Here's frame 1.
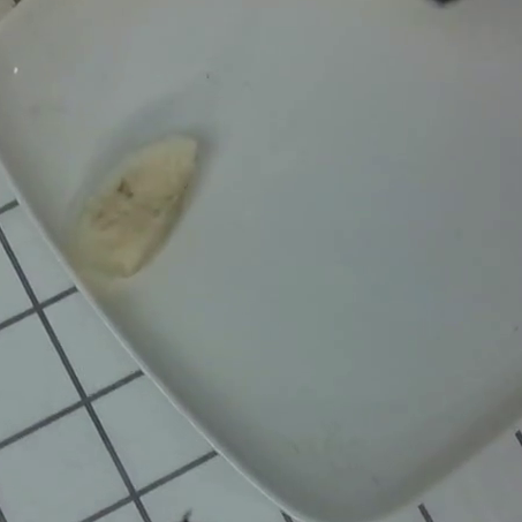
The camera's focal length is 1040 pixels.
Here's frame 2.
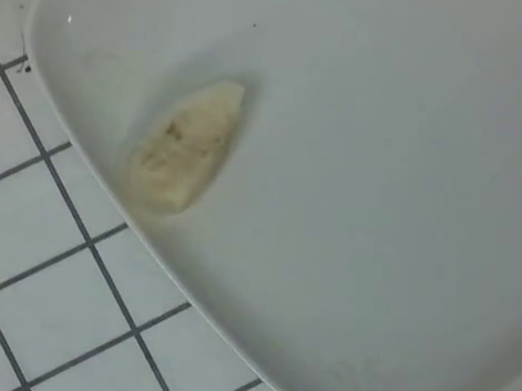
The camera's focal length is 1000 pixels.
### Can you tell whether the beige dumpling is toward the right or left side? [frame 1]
left

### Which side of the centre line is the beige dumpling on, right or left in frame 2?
left

